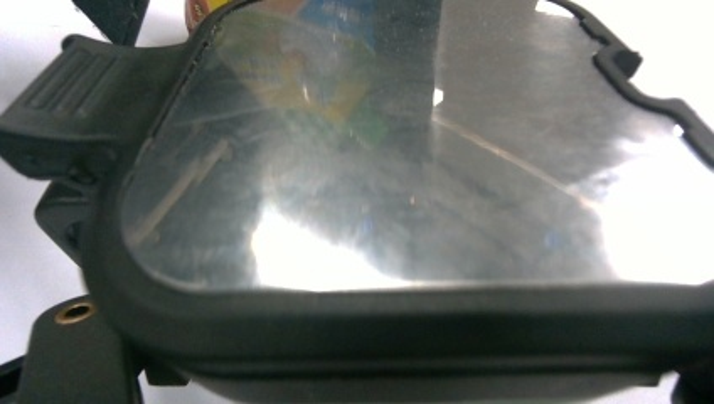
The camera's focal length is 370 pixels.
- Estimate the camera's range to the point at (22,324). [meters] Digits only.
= 0.117
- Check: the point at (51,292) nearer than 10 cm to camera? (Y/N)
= N
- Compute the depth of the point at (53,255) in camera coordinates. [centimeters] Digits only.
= 13.8
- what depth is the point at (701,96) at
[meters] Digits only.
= 0.189
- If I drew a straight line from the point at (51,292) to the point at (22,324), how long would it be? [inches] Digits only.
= 0.6
